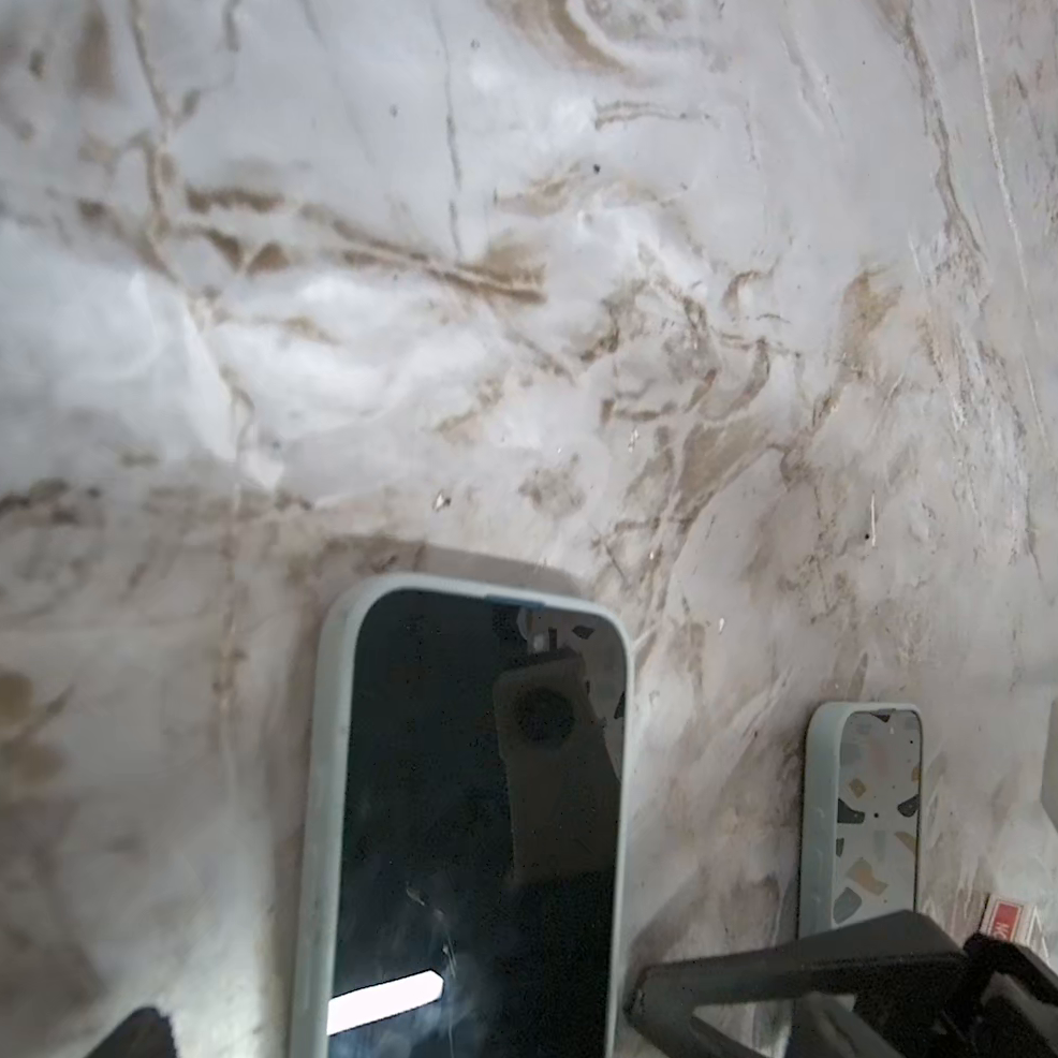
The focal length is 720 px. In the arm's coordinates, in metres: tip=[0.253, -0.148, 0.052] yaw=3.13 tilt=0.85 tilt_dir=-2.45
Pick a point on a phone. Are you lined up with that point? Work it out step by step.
Phone: pixel (460, 880)
Where the gripper would land if lowered straight down: (342, 957)
Error right in the picture: about 0.025 m
Error up in the picture: about 0.008 m
Picture right, in the arm's axes = (cos(yaw), sin(yaw)) = (cos(3.13), sin(3.13)) = (-1.000, 0.012)
Picture up, in the arm's axes = (-sin(yaw), cos(yaw)) = (-0.012, -1.000)
Move = error right * picture right + error up * picture up = 0.025 * (-1.000, 0.012) + 0.008 * (-0.012, -1.000) = (-0.025, -0.008) m
Goal = tip + move = (0.253, -0.148) + (-0.025, -0.008) = (0.228, -0.156) m
Length of the move = sqrt((-0.025)^2 + (-0.008)^2) = 0.026 m
Lined up (within 0.02 m)? 0.026 >= 0.02, so no
